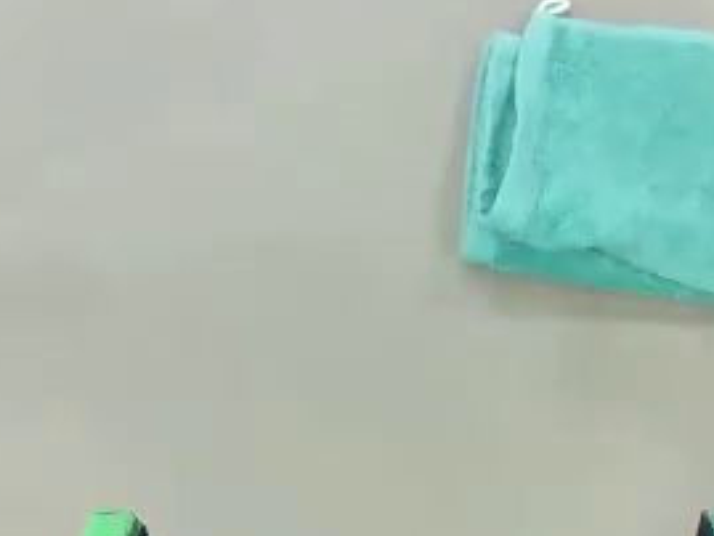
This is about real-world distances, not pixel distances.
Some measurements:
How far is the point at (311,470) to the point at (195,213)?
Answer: 18.0 cm
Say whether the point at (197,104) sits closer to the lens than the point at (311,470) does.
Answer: no
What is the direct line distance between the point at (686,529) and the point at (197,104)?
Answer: 41.1 cm
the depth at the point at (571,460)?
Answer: 53.7 cm
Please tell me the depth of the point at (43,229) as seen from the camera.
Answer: 60.9 cm
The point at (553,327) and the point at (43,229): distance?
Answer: 33.2 cm
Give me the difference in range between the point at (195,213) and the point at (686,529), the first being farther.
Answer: 8.7 cm
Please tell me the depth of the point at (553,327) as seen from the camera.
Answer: 56.5 cm
